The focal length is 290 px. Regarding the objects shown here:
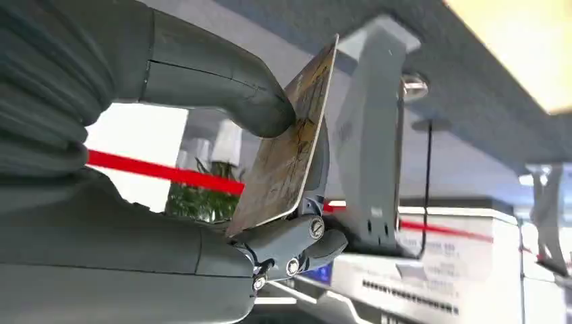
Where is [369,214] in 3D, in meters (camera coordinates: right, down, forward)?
(0.336, 0.207, 1.185)

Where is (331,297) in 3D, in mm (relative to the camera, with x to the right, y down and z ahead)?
(1081, 3208, 6994)

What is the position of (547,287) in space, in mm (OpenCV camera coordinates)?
(4311, 2049, 4786)

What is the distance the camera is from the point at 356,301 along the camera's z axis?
6377mm

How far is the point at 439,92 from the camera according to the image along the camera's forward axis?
1880 mm

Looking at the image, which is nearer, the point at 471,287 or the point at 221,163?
the point at 221,163

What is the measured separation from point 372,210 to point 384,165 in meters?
0.22

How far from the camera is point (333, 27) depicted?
144.5 cm

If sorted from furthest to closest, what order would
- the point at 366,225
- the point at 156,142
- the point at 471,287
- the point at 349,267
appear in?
the point at 349,267 → the point at 471,287 → the point at 156,142 → the point at 366,225

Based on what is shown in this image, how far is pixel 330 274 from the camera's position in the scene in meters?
7.17

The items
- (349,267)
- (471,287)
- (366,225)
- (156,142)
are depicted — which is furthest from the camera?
(349,267)

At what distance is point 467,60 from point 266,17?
3.528 ft

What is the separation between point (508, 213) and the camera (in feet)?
16.23

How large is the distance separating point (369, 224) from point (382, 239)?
0.09 metres

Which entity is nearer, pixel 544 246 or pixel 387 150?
pixel 387 150

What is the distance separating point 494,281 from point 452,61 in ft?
14.64

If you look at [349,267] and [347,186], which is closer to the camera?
[347,186]

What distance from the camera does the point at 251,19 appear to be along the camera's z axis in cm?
147.2

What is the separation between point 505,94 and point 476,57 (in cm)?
50.3

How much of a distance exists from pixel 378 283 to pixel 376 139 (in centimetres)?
562.2

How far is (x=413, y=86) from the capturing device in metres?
1.80

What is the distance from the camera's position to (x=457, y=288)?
480.7cm

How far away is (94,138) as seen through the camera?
2288 millimetres
